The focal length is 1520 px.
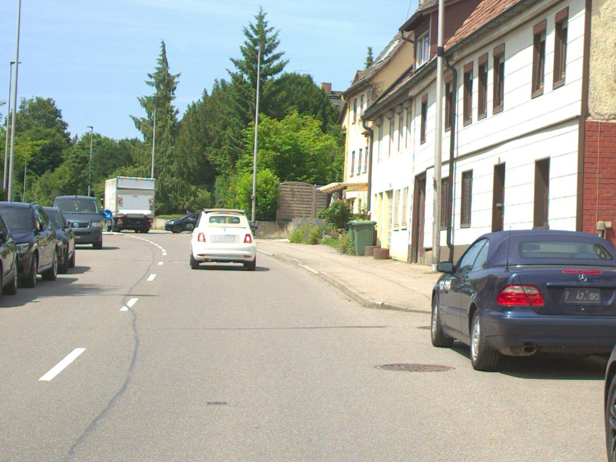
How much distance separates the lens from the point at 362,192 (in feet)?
237

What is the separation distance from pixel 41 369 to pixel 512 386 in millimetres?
4380

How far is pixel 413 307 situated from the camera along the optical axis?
24099 mm

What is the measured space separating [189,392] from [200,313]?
9.09 metres

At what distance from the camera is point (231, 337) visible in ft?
58.4

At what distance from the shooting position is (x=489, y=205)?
31950 millimetres

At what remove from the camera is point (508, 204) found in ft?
99.8

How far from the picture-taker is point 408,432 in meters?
10.6

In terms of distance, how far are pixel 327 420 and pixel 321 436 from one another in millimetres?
712

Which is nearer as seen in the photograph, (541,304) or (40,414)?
(40,414)

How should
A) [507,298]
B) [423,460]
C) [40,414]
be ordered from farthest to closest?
[507,298] > [40,414] > [423,460]

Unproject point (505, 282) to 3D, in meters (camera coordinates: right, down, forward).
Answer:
(1.81, 0.47, 13.88)

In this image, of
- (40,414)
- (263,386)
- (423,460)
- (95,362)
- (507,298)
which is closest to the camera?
(423,460)

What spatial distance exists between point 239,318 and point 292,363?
5960mm

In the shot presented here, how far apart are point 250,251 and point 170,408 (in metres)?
25.5

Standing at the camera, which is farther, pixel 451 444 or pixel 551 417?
pixel 551 417

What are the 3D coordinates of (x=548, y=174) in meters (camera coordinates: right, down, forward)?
(4.32, -1.00, 27.12)

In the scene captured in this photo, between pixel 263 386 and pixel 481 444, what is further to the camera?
pixel 263 386

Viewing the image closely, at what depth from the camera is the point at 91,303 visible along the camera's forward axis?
75.8 ft

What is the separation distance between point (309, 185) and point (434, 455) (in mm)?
67842

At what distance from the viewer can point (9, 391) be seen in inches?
497

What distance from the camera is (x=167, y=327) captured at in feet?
62.7

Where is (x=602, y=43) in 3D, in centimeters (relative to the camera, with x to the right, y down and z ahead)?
(474, -301, 2439)
